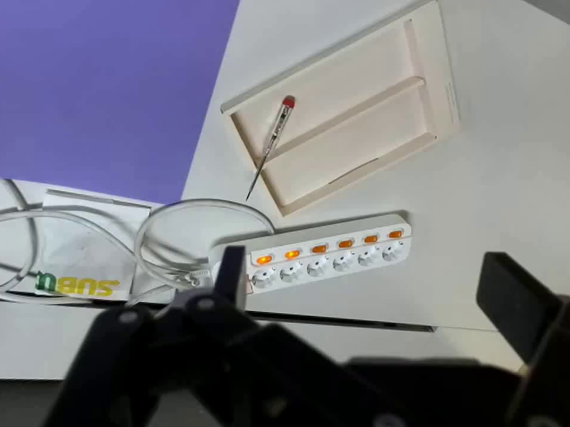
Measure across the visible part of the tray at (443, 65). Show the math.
True size ≈ 28.2 cm
Opposite edges: (253, 160), (448, 60)
Size in pixels = √((448 − 253)² + (160 − 60)²) = 219 px
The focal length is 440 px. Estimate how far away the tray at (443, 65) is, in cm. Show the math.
Depth = focal length × true size ÷ size in pixels = 440 × 28.2 ÷ 219 = 56.7 cm
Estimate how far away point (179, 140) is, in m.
0.543
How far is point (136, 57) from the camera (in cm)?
48.1
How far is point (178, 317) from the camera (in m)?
0.115
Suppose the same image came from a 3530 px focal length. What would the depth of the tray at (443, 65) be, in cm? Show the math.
Depth = focal length × true size ÷ size in pixels = 3530 × 28.2 ÷ 219 = 454.5 cm
